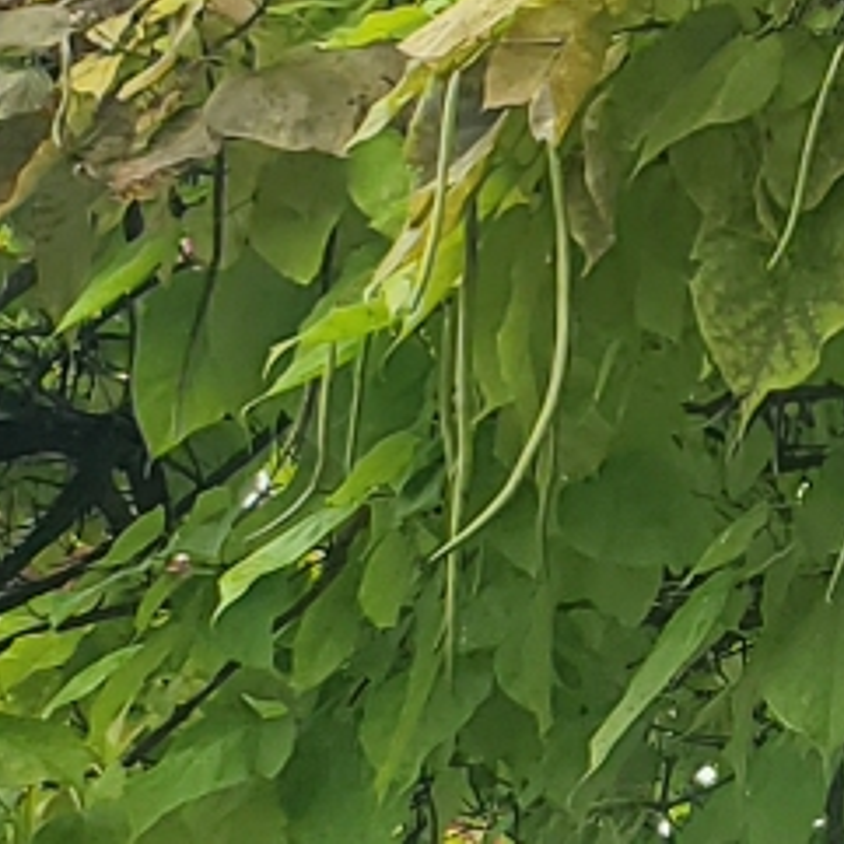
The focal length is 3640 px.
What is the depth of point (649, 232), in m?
2.631
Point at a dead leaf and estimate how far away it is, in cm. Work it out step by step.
Position in the image: (302, 99)
Opposite edges: (204, 120), (397, 75)
Size in pixels = √((397 - 204)² + (120 - 75)²) = 198 px
Real size ≈ 14.9 cm
Depth = focal length · real size / size in pixels = 3640 · 14.9 / 198 = 273.9 cm
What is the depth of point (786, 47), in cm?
249.1
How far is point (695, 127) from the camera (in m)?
2.443
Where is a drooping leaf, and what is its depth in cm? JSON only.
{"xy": [789, 292], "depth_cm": 242.1}
